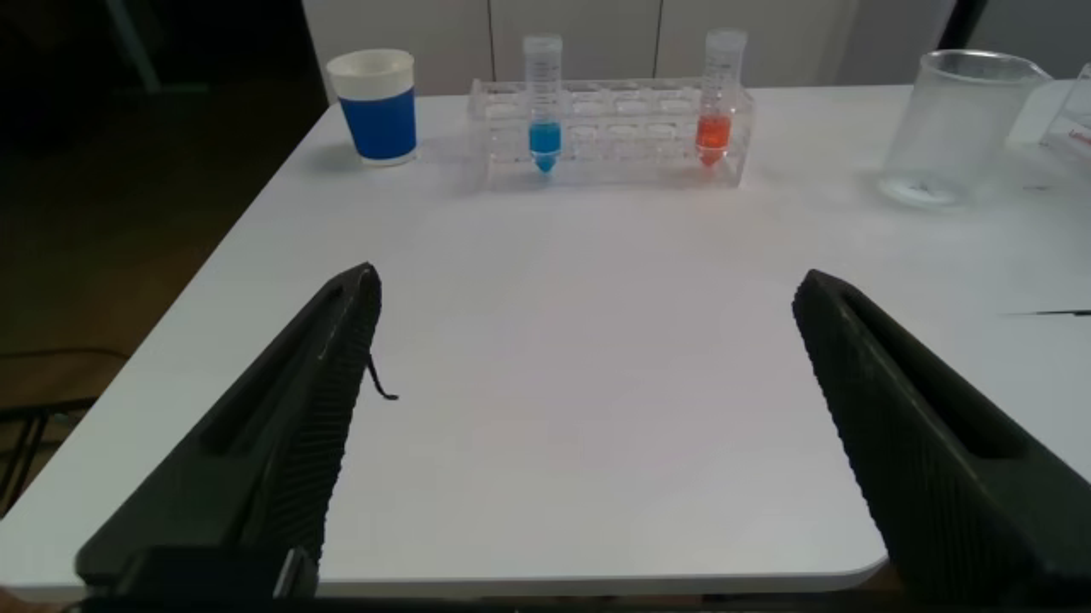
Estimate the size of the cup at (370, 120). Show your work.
True span ≈ 10.7 cm
Endpoints: (369, 50), (372, 164)
Apparent span = √((372 - 369)² + (164 - 50)²) = 114 px
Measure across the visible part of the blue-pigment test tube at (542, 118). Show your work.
True span ≈ 10.9 cm
Endpoints: (542, 34), (542, 171)
Apparent span = 171 - 34 = 137 px
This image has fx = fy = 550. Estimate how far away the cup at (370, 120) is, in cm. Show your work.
Depth = focal length · true span / apparent span = 550 · 10.7 / 114 = 51.6 cm
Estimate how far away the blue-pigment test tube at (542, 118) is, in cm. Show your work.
Depth = focal length · true span / apparent span = 550 · 10.9 / 137 = 43.8 cm
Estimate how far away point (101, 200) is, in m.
2.049
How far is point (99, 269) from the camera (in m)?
1.717
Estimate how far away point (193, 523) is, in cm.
6.2
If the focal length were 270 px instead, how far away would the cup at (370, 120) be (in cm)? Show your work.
Depth = focal length · true span / apparent span = 270 · 10.7 / 114 = 25.3 cm
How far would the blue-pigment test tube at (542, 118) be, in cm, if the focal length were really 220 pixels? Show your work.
Depth = focal length · true span / apparent span = 220 · 10.9 / 137 = 17.5 cm
